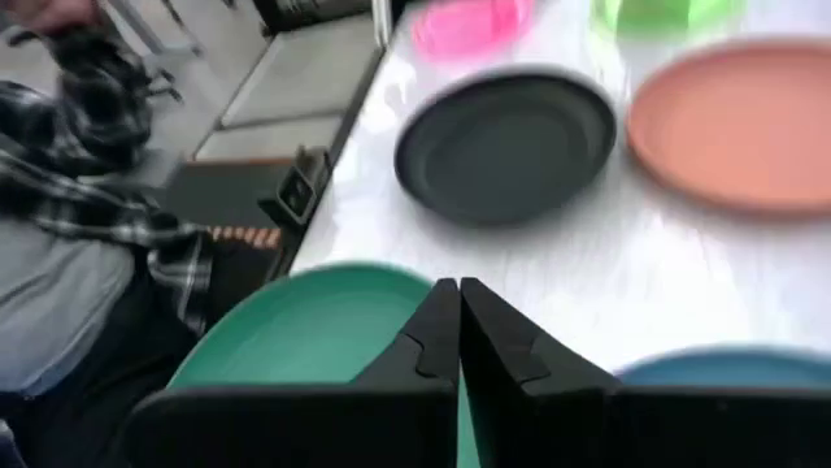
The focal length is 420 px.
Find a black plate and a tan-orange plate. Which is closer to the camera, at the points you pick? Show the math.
Black plate: pixel (505, 130), depth ≈ 42.1 cm
Tan-orange plate: pixel (740, 124), depth ≈ 33.8 cm
Comparison: 33.8 < 42.1
Closer: tan-orange plate
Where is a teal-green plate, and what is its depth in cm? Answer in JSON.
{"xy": [305, 330], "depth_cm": 34.6}
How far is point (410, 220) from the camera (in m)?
0.389
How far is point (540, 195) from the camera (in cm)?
35.7
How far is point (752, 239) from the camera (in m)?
0.281
